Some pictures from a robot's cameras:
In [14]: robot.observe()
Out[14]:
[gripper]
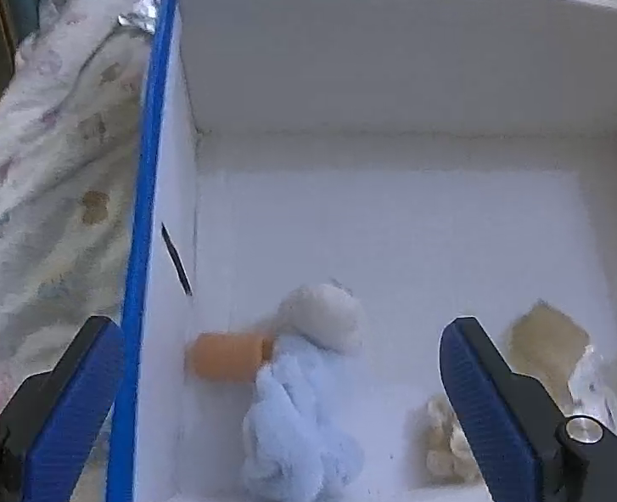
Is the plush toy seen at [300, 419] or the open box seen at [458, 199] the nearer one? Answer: The plush toy
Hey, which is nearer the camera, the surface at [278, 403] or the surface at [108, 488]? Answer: The surface at [108, 488]
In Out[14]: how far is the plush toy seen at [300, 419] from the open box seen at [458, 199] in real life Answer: Around 18.4 cm
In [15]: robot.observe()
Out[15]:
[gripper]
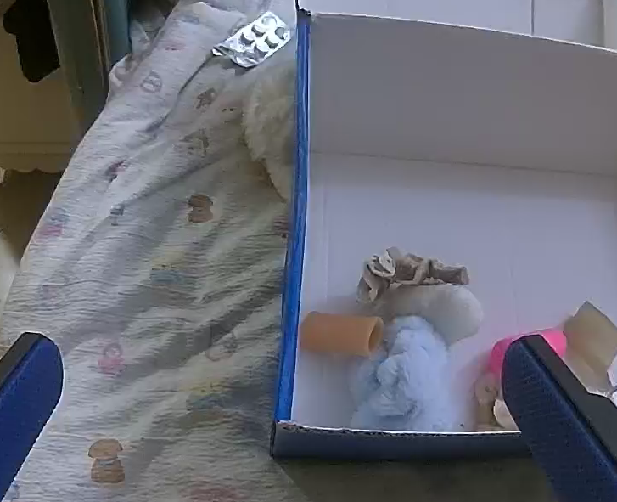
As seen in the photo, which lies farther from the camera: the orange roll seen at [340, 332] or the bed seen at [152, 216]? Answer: The bed
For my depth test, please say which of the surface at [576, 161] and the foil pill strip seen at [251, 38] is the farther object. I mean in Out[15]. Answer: The foil pill strip seen at [251, 38]
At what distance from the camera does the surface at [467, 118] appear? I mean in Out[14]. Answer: Around 31.4 cm
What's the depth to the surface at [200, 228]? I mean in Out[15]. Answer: Around 37.0 cm
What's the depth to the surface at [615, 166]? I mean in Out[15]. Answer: Around 37.6 cm
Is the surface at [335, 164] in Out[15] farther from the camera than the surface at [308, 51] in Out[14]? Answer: Yes
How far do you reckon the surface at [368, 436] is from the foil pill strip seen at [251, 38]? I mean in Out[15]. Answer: Around 47.7 cm
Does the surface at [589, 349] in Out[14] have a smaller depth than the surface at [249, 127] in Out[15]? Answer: Yes
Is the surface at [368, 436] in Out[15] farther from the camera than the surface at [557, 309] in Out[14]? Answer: No
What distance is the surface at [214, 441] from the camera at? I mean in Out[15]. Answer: Around 27.0 cm
